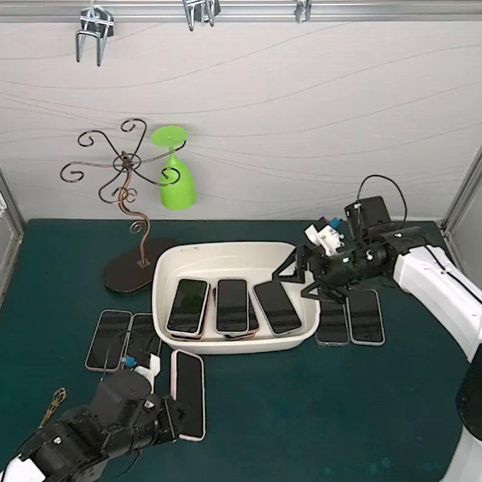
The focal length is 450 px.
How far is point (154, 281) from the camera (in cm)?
101.6
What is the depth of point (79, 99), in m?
0.983
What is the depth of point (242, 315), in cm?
101.3
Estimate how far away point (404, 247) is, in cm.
64.2
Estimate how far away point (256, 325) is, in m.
1.007
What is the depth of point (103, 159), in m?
0.935
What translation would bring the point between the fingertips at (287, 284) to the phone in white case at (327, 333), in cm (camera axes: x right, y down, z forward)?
11.0, 11.3, 13.9
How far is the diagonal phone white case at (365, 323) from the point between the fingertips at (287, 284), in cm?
26.7
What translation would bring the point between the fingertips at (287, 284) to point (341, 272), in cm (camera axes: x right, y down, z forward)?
7.7, -2.5, -10.4
